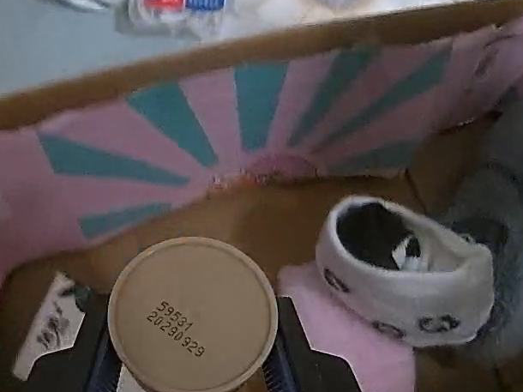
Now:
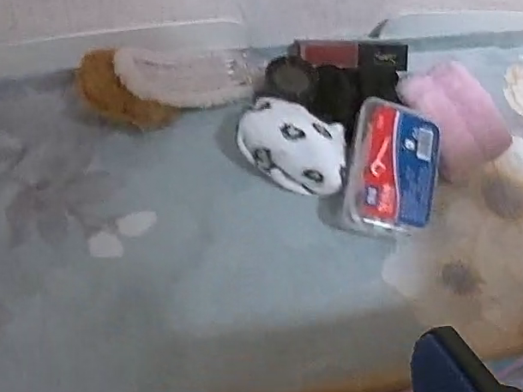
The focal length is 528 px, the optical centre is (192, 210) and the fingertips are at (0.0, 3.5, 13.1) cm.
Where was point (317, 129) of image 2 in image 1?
out of view
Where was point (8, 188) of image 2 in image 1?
out of view
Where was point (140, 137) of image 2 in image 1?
out of view
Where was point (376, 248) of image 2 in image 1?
[176, 44]
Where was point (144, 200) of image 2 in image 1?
out of view
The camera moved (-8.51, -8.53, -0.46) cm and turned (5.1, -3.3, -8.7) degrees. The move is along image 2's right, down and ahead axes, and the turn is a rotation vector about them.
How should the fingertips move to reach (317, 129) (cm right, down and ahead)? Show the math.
Match in image 1: out of view, so can't triangulate
Depth ≈ 29.5 cm
Right of the camera ≈ 7.2 cm
Down from the camera ≈ -4.7 cm
Offset = (right, down, depth) - fingertips = (7.2, -4.7, 29.5) - (0.0, 3.5, 13.1) = (7.2, -8.2, 16.4) cm
Between the fingers? no
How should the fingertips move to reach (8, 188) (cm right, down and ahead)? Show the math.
Match in image 1: out of view, so can't triangulate
Depth ≈ 28.9 cm
Right of the camera ≈ -10.6 cm
Down from the camera ≈ -1.3 cm
Offset = (right, down, depth) - fingertips = (-10.6, -1.3, 28.9) - (0.0, 3.5, 13.1) = (-10.6, -4.8, 15.8) cm
Between the fingers? no
